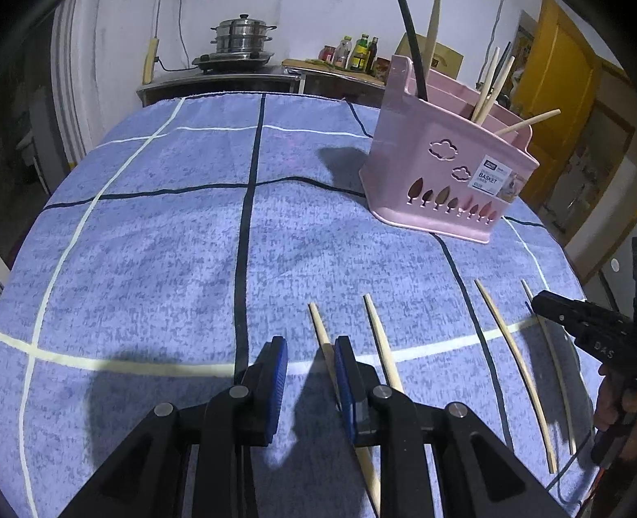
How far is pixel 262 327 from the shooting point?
0.418ft

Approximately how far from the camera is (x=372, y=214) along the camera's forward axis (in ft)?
0.69

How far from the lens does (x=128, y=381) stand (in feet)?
0.29

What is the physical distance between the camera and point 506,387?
124mm

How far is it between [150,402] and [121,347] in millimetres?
36

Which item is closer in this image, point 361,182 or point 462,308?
point 462,308

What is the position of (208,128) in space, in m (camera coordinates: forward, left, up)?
(0.286, 0.147, 0.181)

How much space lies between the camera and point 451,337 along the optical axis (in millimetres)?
144

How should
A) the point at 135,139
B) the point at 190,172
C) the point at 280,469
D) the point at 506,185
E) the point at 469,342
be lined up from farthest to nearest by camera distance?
the point at 135,139 > the point at 190,172 > the point at 506,185 > the point at 469,342 > the point at 280,469

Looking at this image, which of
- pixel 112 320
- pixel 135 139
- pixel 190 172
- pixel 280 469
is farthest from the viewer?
pixel 135 139

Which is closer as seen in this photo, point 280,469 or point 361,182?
point 280,469

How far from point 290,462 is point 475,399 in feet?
0.39

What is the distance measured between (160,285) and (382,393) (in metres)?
0.13

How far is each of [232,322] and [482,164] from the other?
216 mm

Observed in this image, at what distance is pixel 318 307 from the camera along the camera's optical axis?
0.14 metres

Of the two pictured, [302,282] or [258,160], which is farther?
[258,160]

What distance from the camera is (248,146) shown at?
25.9cm

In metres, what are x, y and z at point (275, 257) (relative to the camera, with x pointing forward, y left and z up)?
(0.158, 0.027, 0.001)

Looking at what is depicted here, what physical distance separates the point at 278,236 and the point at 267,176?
8.2cm

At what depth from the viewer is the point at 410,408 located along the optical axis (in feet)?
0.21

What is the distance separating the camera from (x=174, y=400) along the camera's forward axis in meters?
0.09

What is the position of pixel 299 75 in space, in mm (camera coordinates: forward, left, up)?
(838, 74, 770)

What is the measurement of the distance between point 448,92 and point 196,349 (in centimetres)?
30.7
